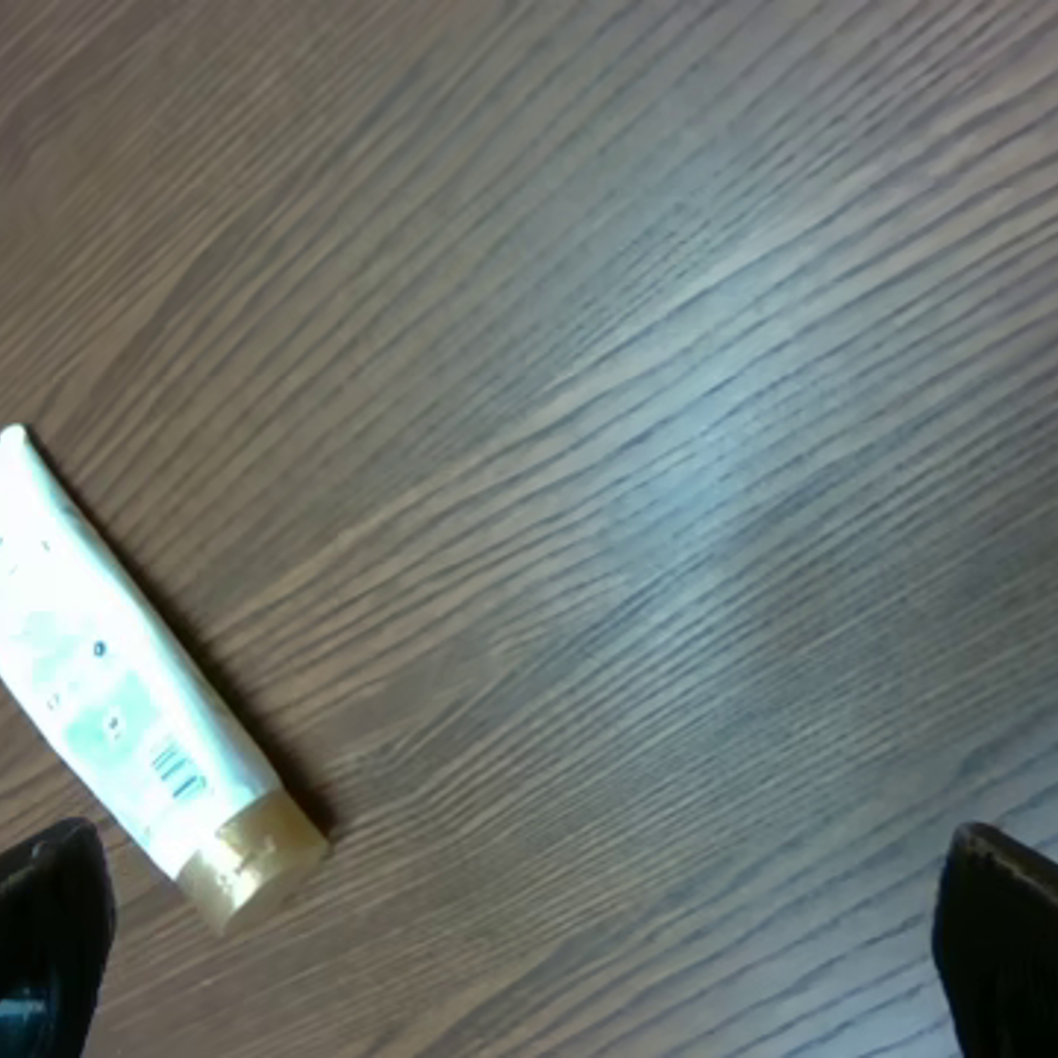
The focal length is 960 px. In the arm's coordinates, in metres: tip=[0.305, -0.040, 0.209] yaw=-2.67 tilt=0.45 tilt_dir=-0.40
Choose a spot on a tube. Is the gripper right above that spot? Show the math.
Tube: at (7, 553)
Going straight down, the gripper lands at: (728, 579)
Error right in the picture ≈ -0.275 m
Error up in the picture ≈ -0.001 m
Picture right, in the arm's axes = (cos(yaw), sin(yaw)) = (cos(-2.67), sin(-2.67)) = (-0.891, -0.454)
Picture up, in the arm's axes = (-sin(yaw), cos(yaw)) = (0.454, -0.891)
Move = error right * picture right + error up * picture up = -0.275 * (-0.891, -0.454) + (-0.001) * (0.454, -0.891) = (0.245, 0.126) m
New position = tip + move = (0.305, -0.040) + (0.245, 0.126) = (0.550, 0.086) m
Distance to move = sqrt(0.245^2 + 0.126^2) = 0.276 m
Lined up (within 0.02 m)? 0.276 >= 0.02, so no
